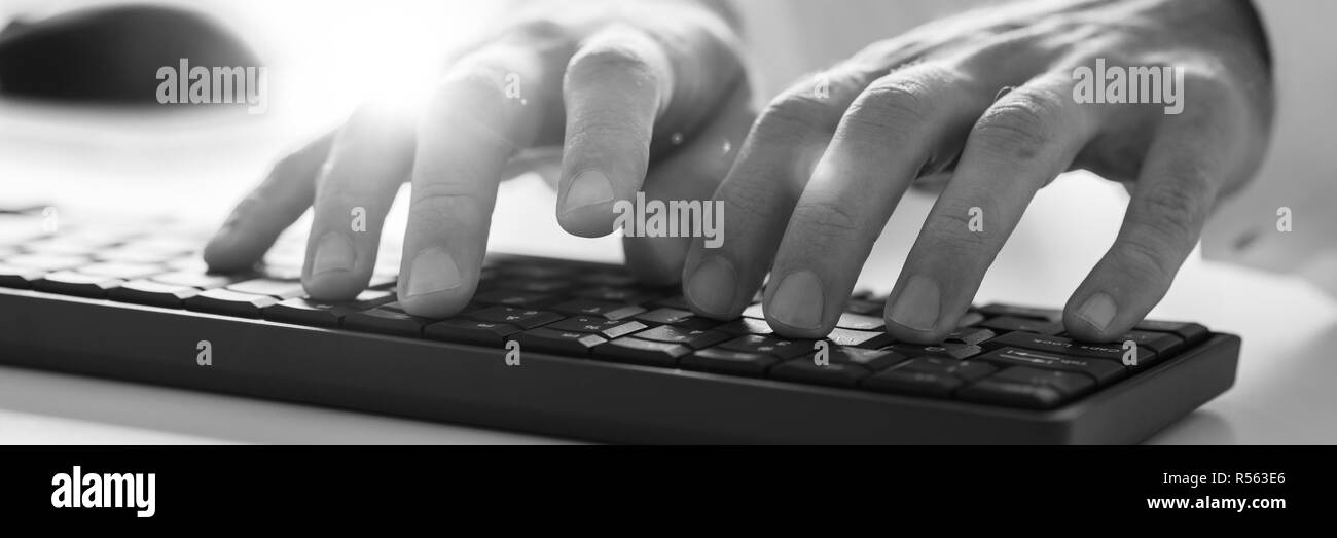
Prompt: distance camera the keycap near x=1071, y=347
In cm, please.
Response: 40.2

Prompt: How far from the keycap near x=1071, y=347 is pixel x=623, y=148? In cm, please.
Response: 12.6

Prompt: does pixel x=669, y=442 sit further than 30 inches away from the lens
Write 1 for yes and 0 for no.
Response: 0

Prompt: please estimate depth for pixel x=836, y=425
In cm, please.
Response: 35.8

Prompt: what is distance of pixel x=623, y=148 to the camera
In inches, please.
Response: 17.8

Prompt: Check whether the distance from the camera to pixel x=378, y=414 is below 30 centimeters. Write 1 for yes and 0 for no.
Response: 0

